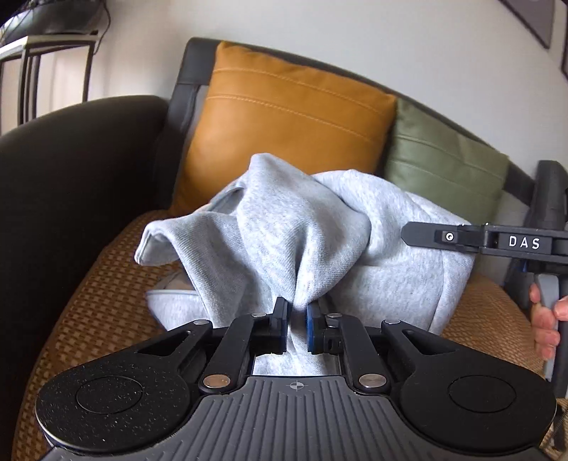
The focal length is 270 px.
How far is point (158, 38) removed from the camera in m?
0.509

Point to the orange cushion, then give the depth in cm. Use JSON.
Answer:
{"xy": [284, 117], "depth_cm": 45.5}

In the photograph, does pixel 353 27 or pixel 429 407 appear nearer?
pixel 429 407

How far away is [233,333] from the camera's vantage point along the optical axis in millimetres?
84

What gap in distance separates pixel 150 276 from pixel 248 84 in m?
0.386

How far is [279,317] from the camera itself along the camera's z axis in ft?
0.345

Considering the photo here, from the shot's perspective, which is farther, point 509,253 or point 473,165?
point 473,165

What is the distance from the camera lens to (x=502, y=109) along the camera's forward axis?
613mm

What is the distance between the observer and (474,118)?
0.639 meters

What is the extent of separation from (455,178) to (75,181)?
0.763 m

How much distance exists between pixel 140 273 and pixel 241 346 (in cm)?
37.4

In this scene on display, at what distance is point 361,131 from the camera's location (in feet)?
1.573

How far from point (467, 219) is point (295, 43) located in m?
0.632

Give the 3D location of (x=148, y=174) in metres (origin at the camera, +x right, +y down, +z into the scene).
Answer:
(-0.344, -0.154, 0.546)

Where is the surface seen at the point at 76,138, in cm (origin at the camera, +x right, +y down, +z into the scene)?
(-36.1, -16.8, 30.5)

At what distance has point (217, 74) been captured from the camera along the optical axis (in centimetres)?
44.7

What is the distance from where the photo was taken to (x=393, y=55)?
0.563m

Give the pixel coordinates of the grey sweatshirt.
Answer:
[302,245]

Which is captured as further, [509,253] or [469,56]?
[469,56]
